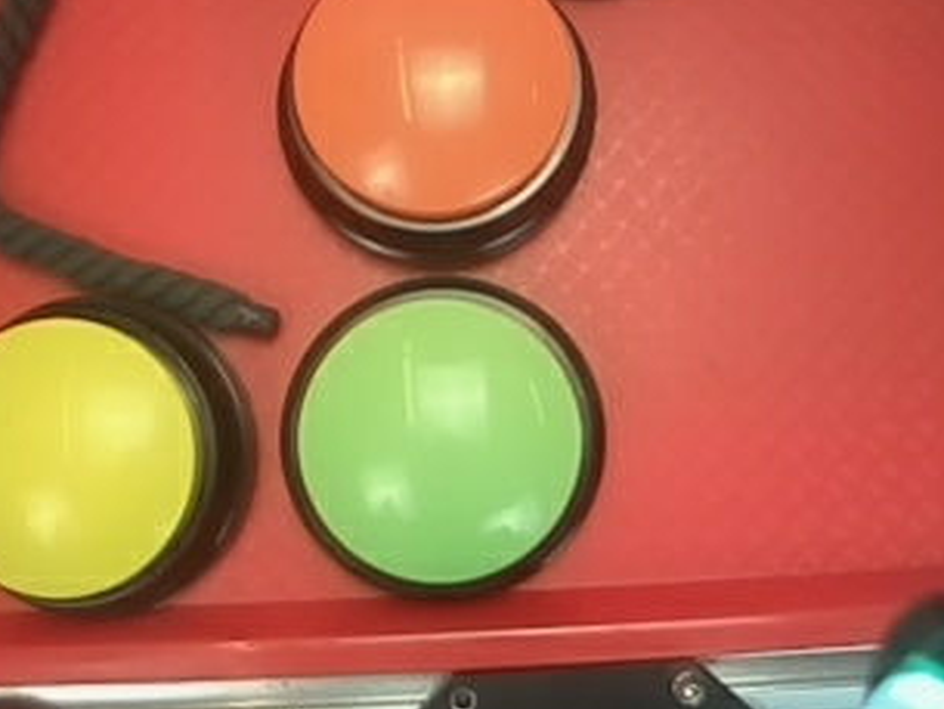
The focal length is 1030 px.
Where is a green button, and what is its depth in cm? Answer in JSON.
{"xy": [441, 438], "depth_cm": 25.0}
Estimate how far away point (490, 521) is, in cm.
25.1
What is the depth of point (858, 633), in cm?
27.3
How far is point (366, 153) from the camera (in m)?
0.256
